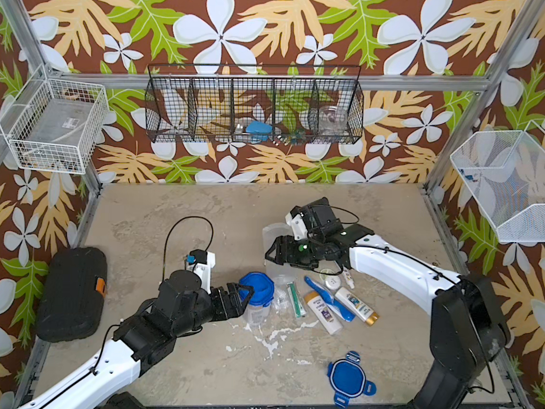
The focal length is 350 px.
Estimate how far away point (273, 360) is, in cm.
86.1
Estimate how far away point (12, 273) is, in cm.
82.4
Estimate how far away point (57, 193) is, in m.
1.036
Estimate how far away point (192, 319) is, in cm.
64.6
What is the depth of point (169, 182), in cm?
126.9
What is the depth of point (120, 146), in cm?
114.1
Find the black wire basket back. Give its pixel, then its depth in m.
(233, 104), 0.988 m
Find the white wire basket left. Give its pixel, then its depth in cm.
(56, 125), 86.8 cm
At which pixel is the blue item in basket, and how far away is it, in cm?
(258, 130), 96.1 cm
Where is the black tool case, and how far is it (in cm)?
(72, 294), 90.2 cm
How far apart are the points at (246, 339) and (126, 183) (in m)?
0.722
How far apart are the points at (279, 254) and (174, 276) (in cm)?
29.1
